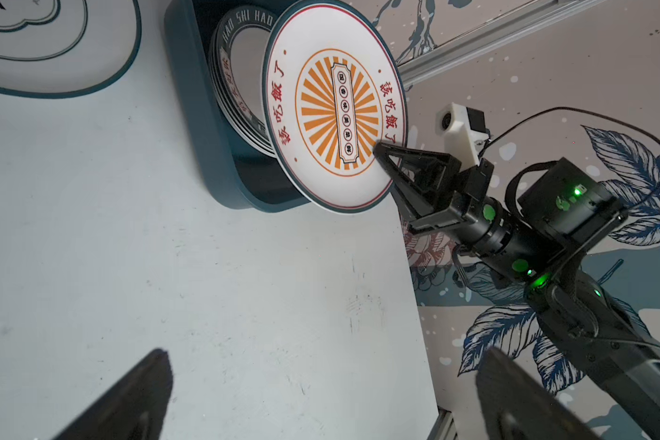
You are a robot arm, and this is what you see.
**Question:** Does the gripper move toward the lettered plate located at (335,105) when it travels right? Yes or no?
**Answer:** yes

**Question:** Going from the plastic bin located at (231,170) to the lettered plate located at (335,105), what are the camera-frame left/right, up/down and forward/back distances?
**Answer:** right by 9.3 cm, up by 5.7 cm and forward by 1.4 cm

